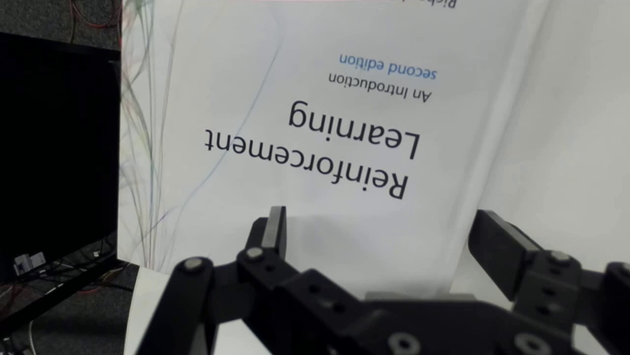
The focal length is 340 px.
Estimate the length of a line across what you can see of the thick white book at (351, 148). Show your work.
Physical span ≈ 19.8 cm
Edges: (120, 148), (496, 148)
Span in the image = 496 − 120 = 376 px
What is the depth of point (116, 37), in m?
1.03
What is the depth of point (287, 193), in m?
0.18
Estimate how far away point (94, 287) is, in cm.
128.1
